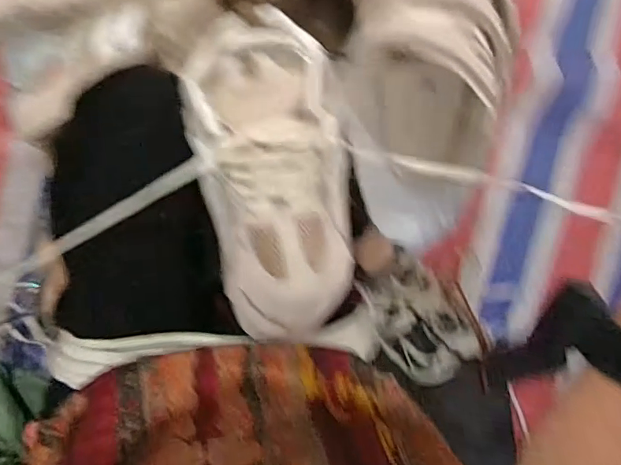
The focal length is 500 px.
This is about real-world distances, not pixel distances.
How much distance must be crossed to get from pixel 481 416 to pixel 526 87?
0.510 meters

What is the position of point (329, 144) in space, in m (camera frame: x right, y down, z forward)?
(0.015, -0.073, 0.415)

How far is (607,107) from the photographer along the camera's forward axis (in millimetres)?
809

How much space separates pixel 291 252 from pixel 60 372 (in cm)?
23.4

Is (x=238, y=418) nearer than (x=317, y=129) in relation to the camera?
Yes

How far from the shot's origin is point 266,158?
389 millimetres

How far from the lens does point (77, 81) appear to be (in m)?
0.473

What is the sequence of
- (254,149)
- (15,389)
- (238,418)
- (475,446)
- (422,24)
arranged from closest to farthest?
(238,418) → (254,149) → (422,24) → (15,389) → (475,446)

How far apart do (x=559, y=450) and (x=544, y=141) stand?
1.792 ft

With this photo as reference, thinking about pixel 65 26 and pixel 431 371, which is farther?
pixel 431 371

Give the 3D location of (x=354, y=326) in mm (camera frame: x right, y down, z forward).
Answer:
(42, 92, 489)

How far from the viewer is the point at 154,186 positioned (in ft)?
1.290

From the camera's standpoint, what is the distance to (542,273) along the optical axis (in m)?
0.826

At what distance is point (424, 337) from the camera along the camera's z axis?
2.612 feet

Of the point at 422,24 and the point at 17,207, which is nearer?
the point at 422,24

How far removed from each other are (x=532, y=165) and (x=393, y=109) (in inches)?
14.84

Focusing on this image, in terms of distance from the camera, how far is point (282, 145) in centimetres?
38.6

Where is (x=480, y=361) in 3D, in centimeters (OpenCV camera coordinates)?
(27.1, 20.7, 81.7)

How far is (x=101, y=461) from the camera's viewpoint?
34.1 cm

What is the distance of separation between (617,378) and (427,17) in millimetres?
328

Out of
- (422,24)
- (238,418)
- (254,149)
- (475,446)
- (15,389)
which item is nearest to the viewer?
(238,418)

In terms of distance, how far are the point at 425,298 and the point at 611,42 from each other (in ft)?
1.589

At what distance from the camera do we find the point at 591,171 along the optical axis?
87.7 centimetres
